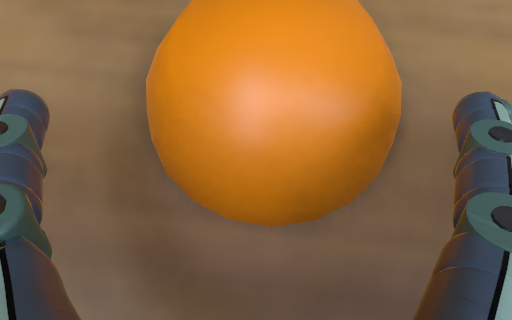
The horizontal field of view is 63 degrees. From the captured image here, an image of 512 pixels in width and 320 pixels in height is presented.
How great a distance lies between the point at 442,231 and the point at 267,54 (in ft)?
0.220

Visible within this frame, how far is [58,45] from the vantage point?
141mm

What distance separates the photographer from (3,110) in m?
0.082

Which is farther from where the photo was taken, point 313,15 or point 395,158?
point 395,158

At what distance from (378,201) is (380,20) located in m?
0.067

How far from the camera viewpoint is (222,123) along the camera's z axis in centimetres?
9.3

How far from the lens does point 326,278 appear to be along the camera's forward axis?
0.108 meters

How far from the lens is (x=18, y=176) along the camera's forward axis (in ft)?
0.224

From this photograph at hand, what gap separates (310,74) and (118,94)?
6.8 cm

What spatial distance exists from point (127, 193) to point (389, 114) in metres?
0.075

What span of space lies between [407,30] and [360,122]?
0.209 feet

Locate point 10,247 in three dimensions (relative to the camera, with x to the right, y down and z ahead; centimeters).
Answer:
(-3.2, 1.2, 5.5)

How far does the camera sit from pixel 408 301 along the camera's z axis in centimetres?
10.5

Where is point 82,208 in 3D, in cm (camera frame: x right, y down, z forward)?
(-4.8, 1.4, 11.6)

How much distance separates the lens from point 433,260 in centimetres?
10.9

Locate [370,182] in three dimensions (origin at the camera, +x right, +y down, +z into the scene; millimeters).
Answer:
(32, 6, 118)

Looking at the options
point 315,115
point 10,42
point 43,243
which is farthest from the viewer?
point 10,42

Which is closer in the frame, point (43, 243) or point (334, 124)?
point (43, 243)

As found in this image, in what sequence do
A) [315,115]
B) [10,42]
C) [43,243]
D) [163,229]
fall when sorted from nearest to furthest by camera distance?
[43,243] → [315,115] → [163,229] → [10,42]

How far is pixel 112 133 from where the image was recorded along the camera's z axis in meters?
0.126

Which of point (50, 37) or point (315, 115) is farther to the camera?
point (50, 37)

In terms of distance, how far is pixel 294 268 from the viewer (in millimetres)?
109

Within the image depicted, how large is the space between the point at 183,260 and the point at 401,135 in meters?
0.073
